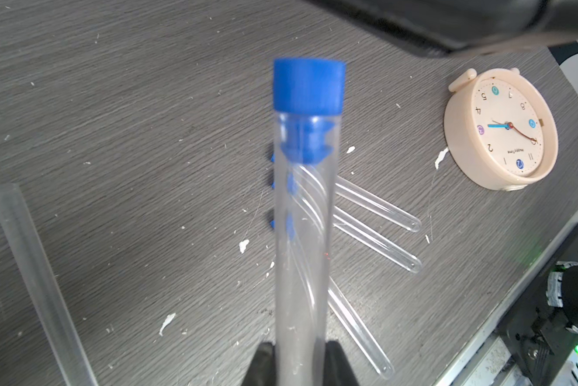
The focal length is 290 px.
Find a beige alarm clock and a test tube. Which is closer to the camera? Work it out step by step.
Beige alarm clock: pixel (500, 131), depth ≈ 31.5 cm
Test tube: pixel (8, 200), depth ≈ 20.0 cm
Comparison: 20.0 < 31.5
Closer to the camera: test tube
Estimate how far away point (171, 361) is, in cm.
20.8
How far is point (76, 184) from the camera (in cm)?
21.4
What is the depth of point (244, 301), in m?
0.231
